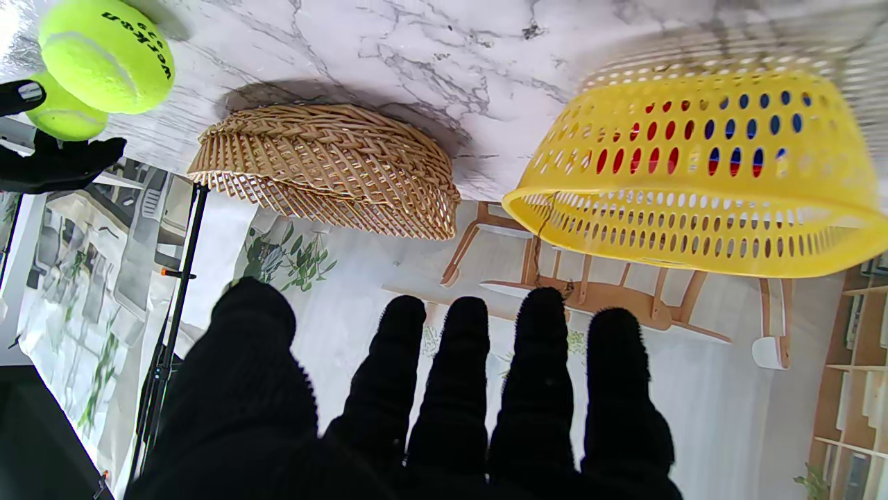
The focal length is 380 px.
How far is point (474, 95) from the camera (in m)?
0.242
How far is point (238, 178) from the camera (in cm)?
46.6
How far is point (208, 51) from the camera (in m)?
0.264
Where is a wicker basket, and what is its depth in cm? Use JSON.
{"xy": [328, 164], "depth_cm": 27.4}
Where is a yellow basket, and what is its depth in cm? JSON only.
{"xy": [701, 172], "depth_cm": 14.4}
